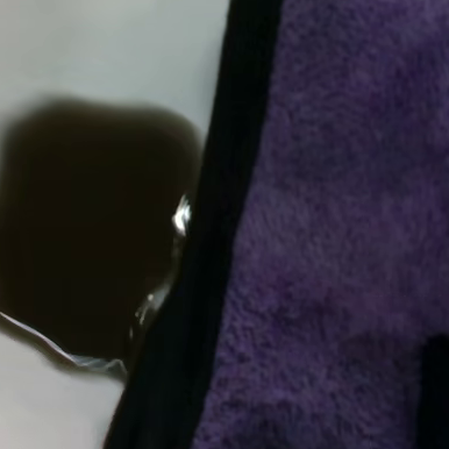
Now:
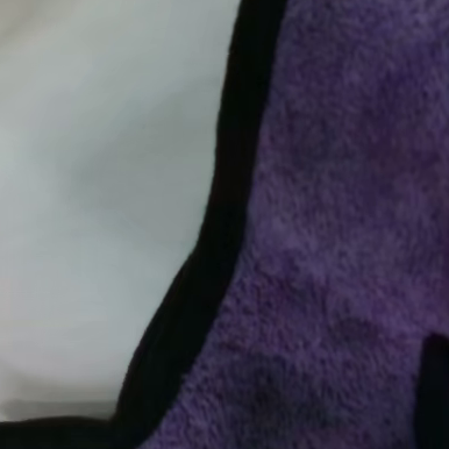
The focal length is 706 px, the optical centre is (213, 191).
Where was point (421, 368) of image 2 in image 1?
on the gripper
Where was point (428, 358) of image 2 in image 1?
on the gripper
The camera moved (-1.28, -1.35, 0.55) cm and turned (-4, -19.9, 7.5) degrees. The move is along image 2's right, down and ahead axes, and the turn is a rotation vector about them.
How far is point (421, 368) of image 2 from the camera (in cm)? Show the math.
Match in image 1: it moves with the camera, so can't triangulate
Estimated depth ~ 12.2 cm
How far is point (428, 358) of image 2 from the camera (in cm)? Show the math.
Match in image 1: it moves with the camera, so can't triangulate
Estimated depth ~ 11.9 cm
